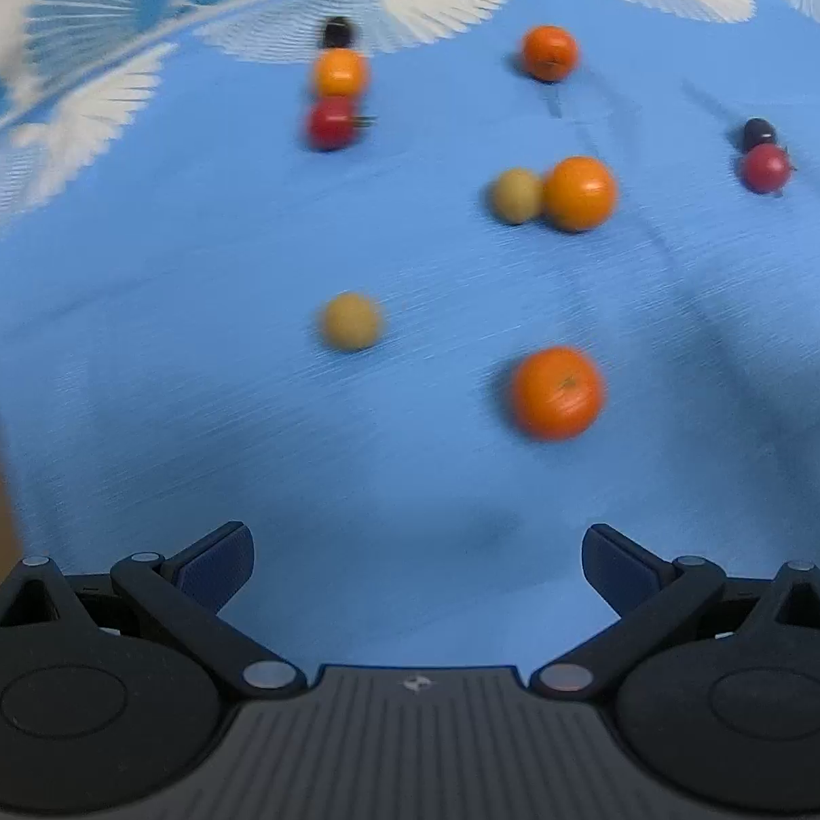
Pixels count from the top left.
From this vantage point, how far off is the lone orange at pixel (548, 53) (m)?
0.245m
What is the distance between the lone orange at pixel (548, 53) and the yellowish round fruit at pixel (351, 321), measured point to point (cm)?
21.3cm
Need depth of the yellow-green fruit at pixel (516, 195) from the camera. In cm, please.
22.5cm
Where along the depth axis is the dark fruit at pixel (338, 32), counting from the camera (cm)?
27.4cm
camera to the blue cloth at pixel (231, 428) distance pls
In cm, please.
21.2cm
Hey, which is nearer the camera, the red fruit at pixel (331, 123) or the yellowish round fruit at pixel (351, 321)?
The yellowish round fruit
